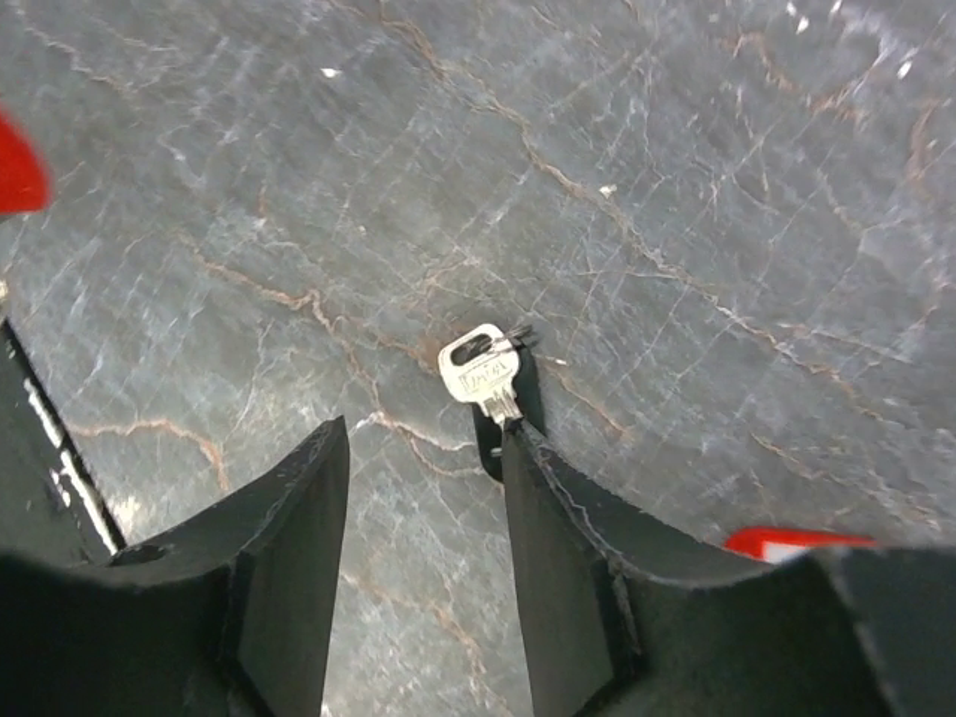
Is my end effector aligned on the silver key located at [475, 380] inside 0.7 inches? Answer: no
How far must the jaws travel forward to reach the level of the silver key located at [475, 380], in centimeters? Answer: 4.4 centimeters
